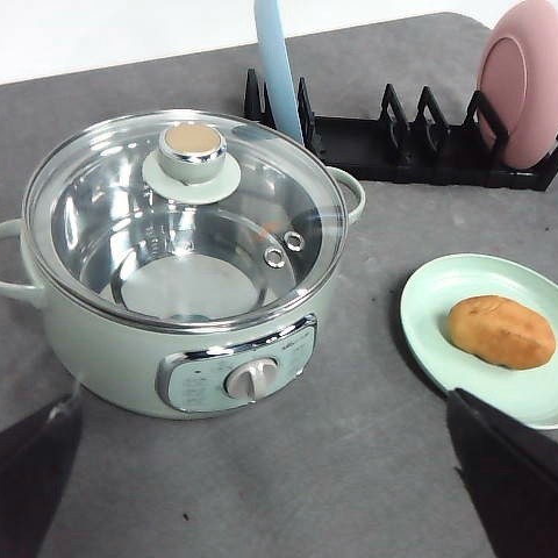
1. How wide is the potato where the fingers would close on it? Reply in plain English.
My estimate is 60 millimeters.
2. The green plate — depth? Reply in plain English.
That's 497 millimeters.
